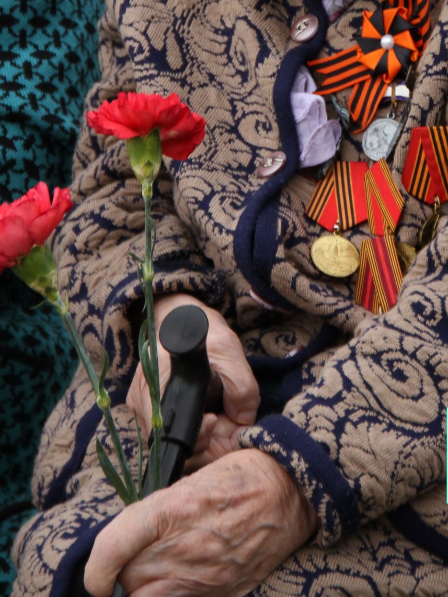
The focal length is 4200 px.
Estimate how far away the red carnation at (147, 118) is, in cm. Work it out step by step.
Edge pixels: (88, 111), (195, 148)
Actual size: about 7.2 cm
Size in the image = sqrt((195 - 88)^2 + (148 - 111)^2) = 113 px
Distance = focal length * actual size / size in the image = 4200 * 7.2 / 113 = 267.6 cm
